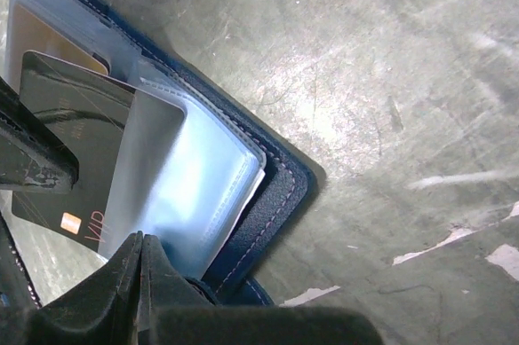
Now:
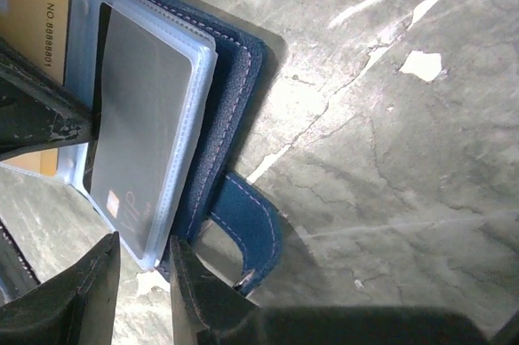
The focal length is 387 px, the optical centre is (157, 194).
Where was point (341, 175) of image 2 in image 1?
[394, 336]
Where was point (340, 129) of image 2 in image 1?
[401, 292]
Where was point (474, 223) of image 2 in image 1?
out of view
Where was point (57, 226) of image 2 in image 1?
[72, 272]
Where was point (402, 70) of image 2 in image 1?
[488, 259]
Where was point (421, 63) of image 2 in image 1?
[513, 260]
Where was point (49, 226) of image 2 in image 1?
[64, 269]
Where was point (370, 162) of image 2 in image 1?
[431, 336]
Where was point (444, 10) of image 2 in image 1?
out of view
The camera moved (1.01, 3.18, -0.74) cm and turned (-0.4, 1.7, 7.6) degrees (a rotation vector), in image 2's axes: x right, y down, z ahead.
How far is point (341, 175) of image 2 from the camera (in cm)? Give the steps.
Match in image 1: (394, 336)
Lens distortion: small
Corrected for the turn = (394, 336) rotated by (0.4, -1.7, -7.6) degrees = (394, 299)
Parallax in y = 299 − 175 = 124 px
Pixels from centre = 299 − 194 = 105 px
Depth = (focal length × move down − pixels from centre × move ahead) ÷ parallax = (387 × 3.18 − 105 × (-0.74)) ÷ 124 = (1230.66 − (-77.7)) ÷ 124 = 1308.36 ÷ 124 = 10.6 cm
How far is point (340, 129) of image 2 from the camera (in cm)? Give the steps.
Match in image 1: (401, 292)
Lens distortion: small
Corrected for the turn = (401, 292) rotated by (0.4, -1.7, -7.6) degrees = (395, 256)
Parallax in y = 256 − 129 = 127 px
Pixels from centre = 256 − 194 = 62 px
Depth = (focal length × move down − pixels from centre × move ahead) ÷ parallax = (387 × 3.18 − 62 × (-0.74)) ÷ 127 = (1230.66 − (-45.88)) ÷ 127 = 1276.54 ÷ 127 = 10.1 cm
